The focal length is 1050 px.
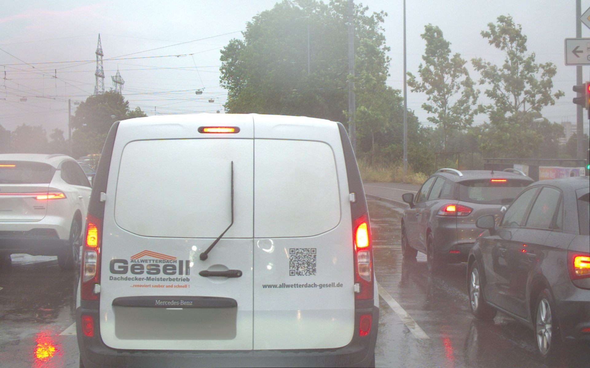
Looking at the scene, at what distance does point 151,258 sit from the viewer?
5.78 meters

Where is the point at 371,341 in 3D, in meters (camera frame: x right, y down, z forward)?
(0.43, 0.89, 5.83)

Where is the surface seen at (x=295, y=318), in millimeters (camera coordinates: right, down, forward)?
(11, 753, 5773)

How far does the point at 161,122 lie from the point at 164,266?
79 cm

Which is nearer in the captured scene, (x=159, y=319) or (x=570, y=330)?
(x=159, y=319)

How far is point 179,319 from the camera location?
572 centimetres

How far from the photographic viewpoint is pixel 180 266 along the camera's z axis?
5769 mm

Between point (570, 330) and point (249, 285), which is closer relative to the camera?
point (249, 285)

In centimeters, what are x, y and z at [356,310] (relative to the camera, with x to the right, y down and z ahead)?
(35, 72, 580)

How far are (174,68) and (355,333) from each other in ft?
5.77

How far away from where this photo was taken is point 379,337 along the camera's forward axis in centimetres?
581

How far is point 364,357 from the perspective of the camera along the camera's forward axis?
227 inches

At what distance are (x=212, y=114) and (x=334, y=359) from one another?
1.50 m

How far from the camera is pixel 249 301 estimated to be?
5.74m

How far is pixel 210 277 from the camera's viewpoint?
5.78 metres

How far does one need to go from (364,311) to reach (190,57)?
169 centimetres

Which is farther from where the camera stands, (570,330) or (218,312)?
(570,330)

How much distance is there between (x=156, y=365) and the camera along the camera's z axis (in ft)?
18.7

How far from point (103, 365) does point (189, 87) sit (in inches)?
62.0

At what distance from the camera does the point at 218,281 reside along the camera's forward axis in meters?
5.74

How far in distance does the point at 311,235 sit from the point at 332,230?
0.13 m
